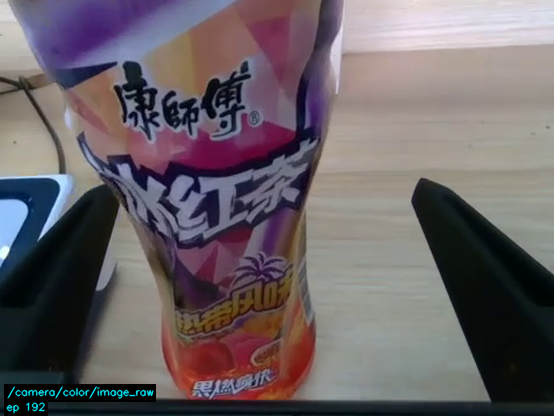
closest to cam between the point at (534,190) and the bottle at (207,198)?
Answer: Looks like the bottle at (207,198).
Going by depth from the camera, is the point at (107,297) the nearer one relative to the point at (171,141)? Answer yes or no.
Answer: no
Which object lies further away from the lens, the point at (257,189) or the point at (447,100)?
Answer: My answer is the point at (447,100).
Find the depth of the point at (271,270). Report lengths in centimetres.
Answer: The point at (271,270) sits about 9.8 cm away.
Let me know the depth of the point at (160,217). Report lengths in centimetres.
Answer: The camera is 7.5 cm from the point at (160,217).
